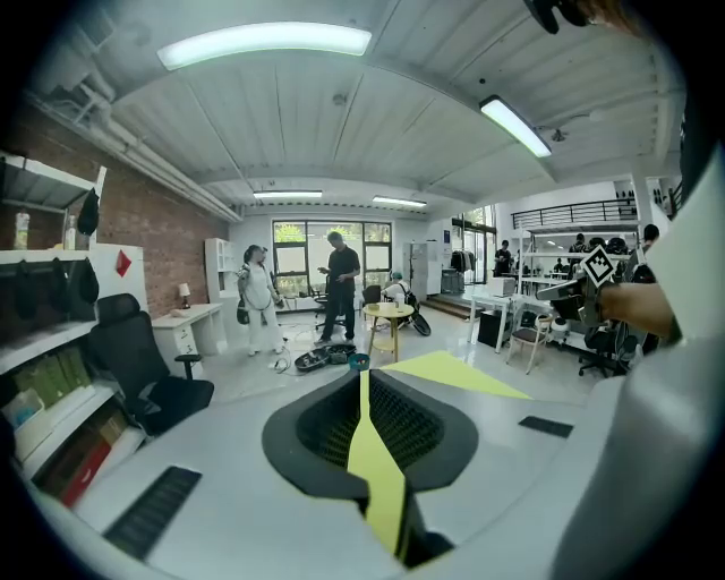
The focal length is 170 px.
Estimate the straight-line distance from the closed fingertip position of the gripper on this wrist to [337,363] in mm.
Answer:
3033

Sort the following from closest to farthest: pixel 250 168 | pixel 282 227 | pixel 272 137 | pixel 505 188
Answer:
1. pixel 272 137
2. pixel 250 168
3. pixel 505 188
4. pixel 282 227

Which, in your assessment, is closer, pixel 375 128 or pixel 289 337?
pixel 375 128

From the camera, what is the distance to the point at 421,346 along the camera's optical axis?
359.4cm

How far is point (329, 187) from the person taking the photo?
479.9 cm

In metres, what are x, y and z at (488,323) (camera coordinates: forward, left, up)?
(3.268, -2.608, -0.813)

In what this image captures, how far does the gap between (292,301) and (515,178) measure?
824.5 centimetres

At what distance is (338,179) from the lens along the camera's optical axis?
144.21 inches

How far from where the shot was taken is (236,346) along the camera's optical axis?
3.52 metres

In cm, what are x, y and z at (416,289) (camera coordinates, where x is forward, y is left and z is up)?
(764.4, -218.6, -16.3)

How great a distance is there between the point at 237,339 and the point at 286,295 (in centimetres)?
315.8

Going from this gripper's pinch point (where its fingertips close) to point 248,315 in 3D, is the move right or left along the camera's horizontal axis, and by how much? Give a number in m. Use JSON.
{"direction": "left", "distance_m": 2.369}

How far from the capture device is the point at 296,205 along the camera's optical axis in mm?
6120

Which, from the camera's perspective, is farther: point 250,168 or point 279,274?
point 279,274

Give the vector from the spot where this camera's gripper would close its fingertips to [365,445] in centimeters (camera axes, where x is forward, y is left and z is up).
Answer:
(34.7, 1.6, -47.8)

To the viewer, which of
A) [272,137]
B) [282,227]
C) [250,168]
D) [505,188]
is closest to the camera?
[272,137]

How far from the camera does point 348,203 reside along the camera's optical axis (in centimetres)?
645.8

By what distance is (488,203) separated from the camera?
4640 millimetres

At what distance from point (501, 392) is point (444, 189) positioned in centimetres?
548.4

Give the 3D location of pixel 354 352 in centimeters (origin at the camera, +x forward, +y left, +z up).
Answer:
(312.0, 25.4, -125.6)

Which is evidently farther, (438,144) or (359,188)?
(359,188)

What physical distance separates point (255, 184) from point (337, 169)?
7.844ft

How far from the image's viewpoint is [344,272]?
3407mm

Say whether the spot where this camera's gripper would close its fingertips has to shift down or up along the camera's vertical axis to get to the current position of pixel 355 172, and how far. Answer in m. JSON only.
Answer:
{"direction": "up", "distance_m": 2.761}

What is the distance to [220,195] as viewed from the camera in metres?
4.08

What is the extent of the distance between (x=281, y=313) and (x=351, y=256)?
468.2cm

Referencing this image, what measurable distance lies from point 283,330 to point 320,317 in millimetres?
1390
